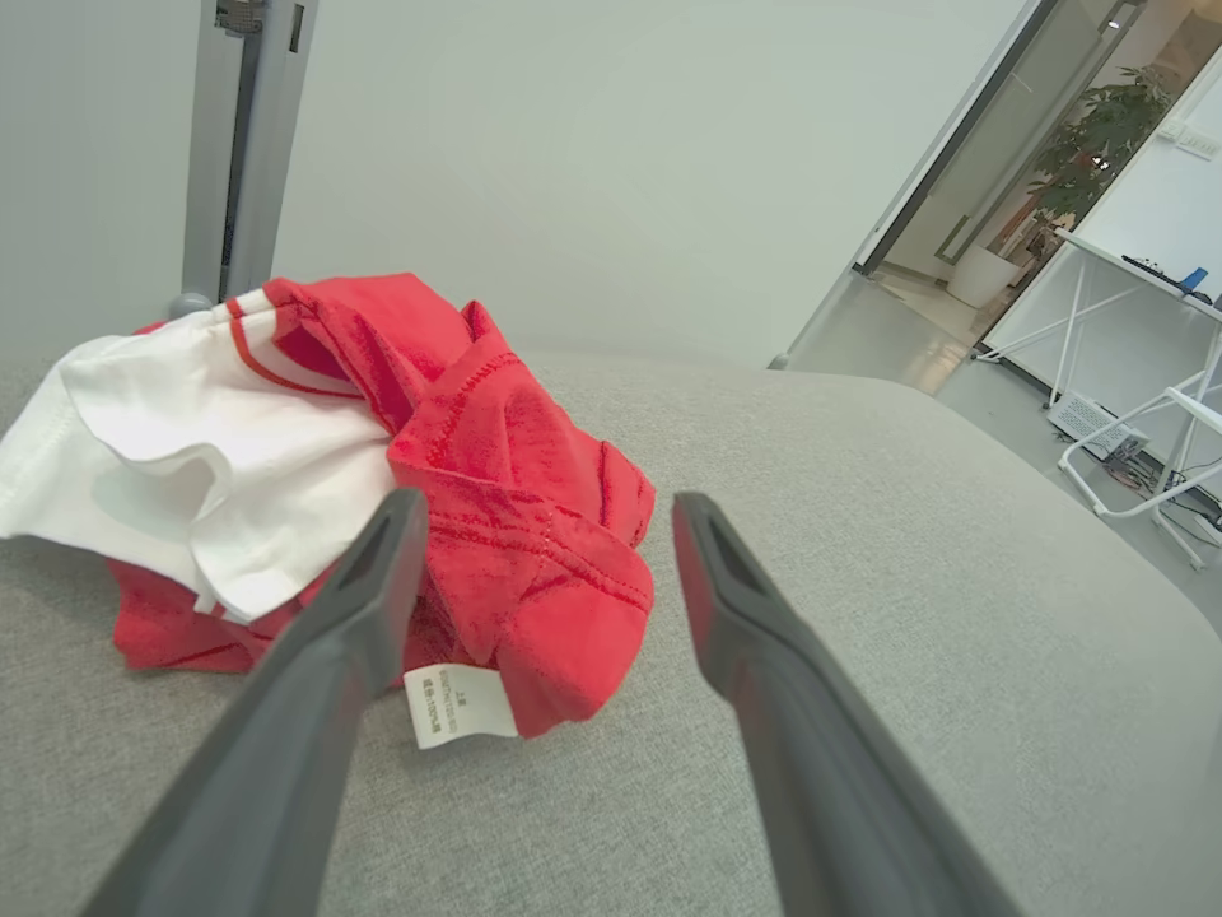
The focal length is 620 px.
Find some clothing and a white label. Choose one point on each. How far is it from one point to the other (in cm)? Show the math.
Clothing: pixel (502, 535), depth ≈ 17.7 cm
White label: pixel (457, 704), depth ≈ 18.8 cm
Difference in the image plane ≈ 5.4 cm
Depth difference = 18.8 − 17.7 = 1.1 cm
Straight-line distance = √(difference in the image plane² + depth difference²) = √(5.4² + 1.1²) = 5.5 cm
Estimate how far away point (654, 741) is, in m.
0.240
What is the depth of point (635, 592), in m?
0.191
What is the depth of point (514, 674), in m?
0.176
